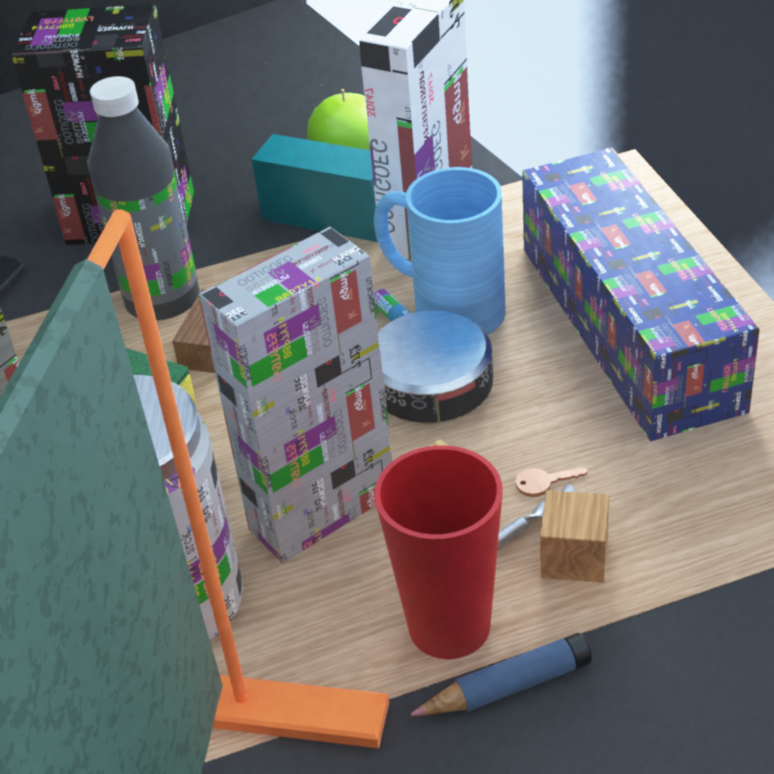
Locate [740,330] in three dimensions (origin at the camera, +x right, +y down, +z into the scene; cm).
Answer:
(22.0, -3.5, 90.2)

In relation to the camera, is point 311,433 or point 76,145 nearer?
point 311,433

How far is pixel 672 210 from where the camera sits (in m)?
1.123

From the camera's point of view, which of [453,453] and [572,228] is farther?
[572,228]

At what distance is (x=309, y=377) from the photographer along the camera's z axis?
81.5 centimetres

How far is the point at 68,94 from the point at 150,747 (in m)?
0.584

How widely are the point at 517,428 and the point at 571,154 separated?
0.609 meters

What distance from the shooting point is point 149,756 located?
629 mm

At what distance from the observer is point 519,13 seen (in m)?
1.474

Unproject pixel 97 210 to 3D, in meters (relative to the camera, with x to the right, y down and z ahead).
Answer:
(-0.226, -0.138, 1.130)

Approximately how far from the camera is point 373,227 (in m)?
1.115

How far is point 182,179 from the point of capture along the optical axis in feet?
3.774

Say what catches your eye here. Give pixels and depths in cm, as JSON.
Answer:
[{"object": "cup", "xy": [443, 563], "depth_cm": 75.6}, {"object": "box", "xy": [416, 99], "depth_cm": 101.0}]

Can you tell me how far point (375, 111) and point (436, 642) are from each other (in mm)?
400

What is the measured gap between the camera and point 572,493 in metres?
0.861

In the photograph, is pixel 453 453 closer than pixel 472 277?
Yes

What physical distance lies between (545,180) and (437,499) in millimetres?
322

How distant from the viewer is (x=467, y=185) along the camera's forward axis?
101.1 cm
